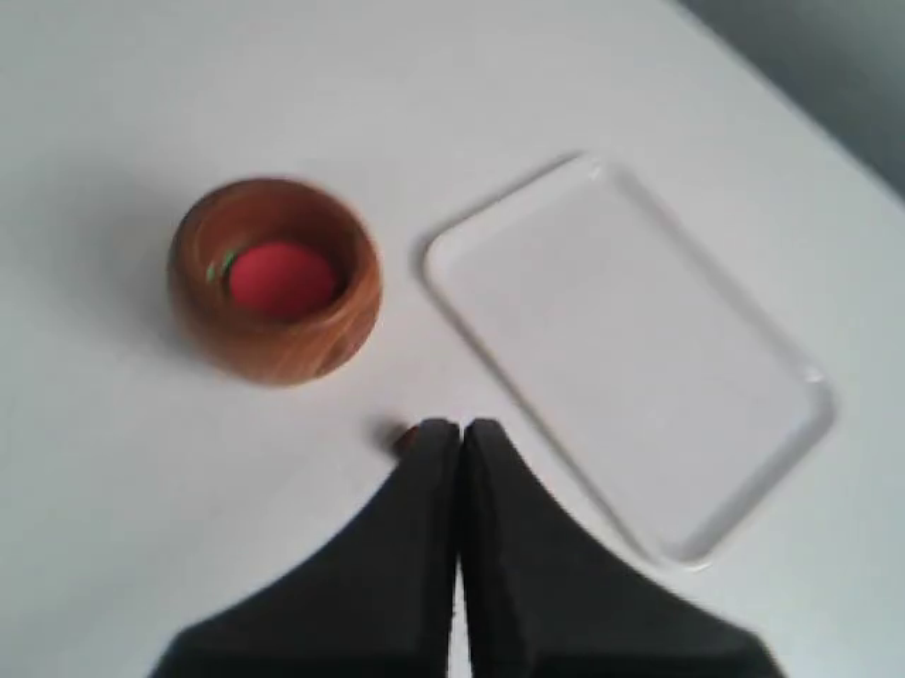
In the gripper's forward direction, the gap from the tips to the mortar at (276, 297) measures 228mm.
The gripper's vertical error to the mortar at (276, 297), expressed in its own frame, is 41mm down.
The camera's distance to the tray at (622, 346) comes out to 490mm.
